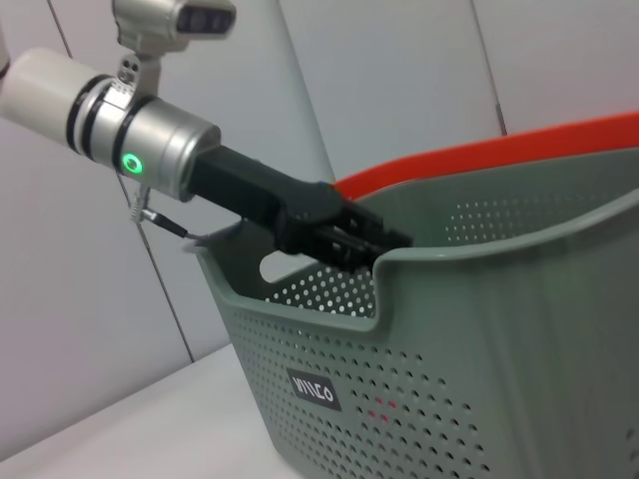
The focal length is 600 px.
If you measured from the camera, would point (491, 182) or point (29, 345) be closer?
point (491, 182)

Which is the more distant of point (171, 421) and point (26, 108)?
point (171, 421)

From where the camera stands, is point (405, 181) or point (12, 44) closer?
point (405, 181)

camera to point (16, 274) distance pls
Answer in inches. Digits only.
29.7

Please estimate how far point (491, 182) lies from point (29, 345). Answer in inches. Digits only.
23.5

